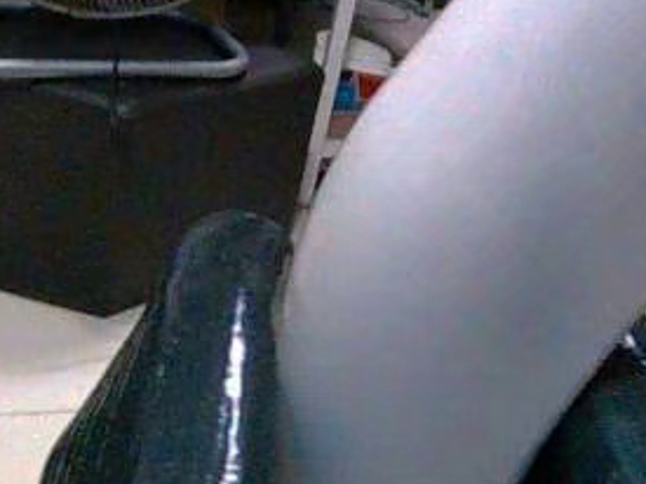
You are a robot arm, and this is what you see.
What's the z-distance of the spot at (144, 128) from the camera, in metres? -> 1.06 metres.
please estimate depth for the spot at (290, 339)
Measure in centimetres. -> 7 centimetres.
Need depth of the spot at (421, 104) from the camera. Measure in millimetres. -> 61 millimetres.
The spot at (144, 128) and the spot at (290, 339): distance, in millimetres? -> 1016 millimetres.
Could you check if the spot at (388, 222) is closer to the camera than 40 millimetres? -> No.
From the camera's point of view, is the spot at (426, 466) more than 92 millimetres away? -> No.
